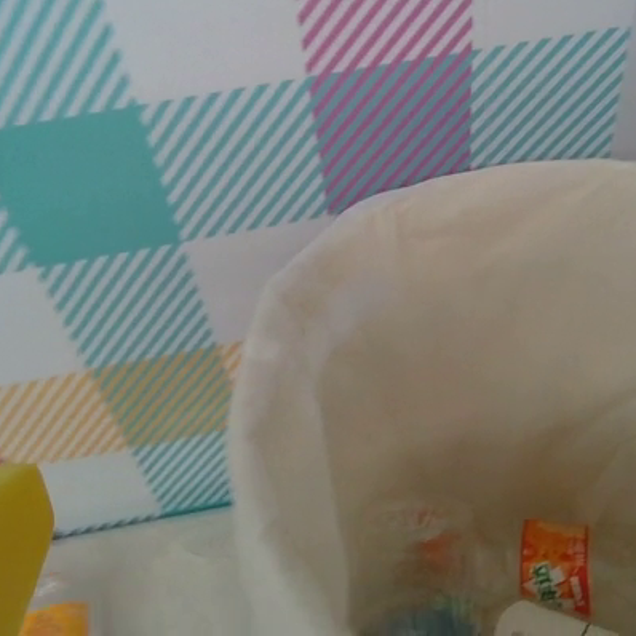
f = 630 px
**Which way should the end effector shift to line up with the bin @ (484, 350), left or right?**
right

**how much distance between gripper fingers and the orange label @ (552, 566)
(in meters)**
around 0.363m

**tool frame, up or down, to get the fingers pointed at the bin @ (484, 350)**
down

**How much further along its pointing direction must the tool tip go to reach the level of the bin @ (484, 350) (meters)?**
around 0.243m

